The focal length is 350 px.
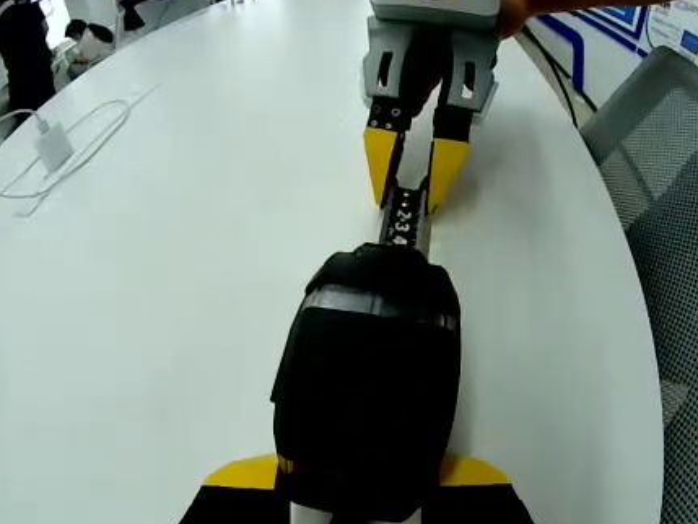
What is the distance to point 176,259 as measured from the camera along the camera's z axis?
20.5cm

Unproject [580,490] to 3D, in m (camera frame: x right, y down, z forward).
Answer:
(0.110, 0.107, 0.110)

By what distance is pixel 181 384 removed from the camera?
0.15m

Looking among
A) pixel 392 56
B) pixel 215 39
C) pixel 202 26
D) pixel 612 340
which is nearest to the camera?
pixel 612 340

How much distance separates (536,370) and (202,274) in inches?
7.70

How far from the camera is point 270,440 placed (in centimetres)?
13.7

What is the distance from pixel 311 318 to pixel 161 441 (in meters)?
0.13

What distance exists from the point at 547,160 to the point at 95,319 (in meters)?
0.37

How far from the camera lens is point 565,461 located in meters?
0.12

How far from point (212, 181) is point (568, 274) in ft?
0.87

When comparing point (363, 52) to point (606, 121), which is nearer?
point (606, 121)

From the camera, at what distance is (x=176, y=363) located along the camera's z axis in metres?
0.16

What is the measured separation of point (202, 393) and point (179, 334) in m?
0.04

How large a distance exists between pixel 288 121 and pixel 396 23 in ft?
0.49

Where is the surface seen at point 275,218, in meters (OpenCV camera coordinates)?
(-0.048, -0.029, 0.222)

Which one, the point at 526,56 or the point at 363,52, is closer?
the point at 363,52

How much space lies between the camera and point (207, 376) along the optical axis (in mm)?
157

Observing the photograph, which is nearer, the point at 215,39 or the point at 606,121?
the point at 606,121

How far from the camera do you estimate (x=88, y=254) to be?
216 millimetres

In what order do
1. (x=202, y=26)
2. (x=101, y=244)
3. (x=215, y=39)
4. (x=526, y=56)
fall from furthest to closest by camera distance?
(x=202, y=26) > (x=215, y=39) > (x=526, y=56) > (x=101, y=244)

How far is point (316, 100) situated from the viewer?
0.33 metres

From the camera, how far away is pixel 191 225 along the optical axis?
0.22 m

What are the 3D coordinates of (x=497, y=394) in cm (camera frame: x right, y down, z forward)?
(7.1, 6.2, 14.6)
